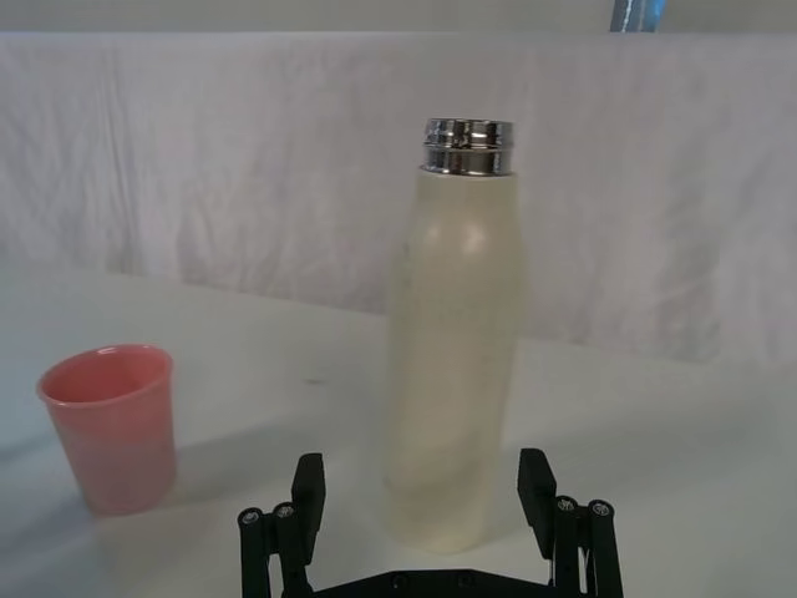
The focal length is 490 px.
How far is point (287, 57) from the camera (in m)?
0.57
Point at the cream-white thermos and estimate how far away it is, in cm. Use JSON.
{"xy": [455, 361], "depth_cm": 22.4}
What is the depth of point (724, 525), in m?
0.30
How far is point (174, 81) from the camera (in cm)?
62.4
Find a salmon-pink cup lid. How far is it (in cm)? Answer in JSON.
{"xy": [110, 427], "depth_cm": 26.0}
